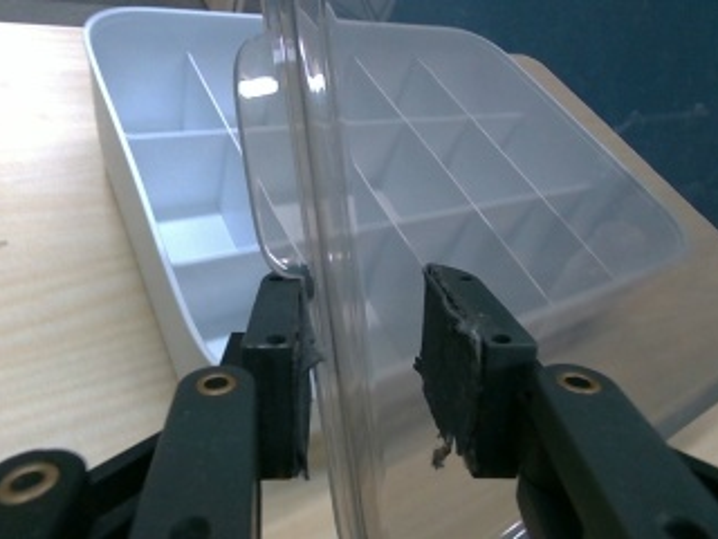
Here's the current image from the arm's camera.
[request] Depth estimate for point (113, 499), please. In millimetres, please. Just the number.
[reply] 62
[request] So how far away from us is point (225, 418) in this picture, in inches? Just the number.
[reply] 2.4
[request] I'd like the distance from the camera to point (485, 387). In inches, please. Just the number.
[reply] 3.1
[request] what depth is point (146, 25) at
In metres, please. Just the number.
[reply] 0.261
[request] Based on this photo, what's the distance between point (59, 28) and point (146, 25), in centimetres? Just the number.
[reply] 13.4
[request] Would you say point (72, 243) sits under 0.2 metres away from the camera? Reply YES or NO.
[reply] NO.
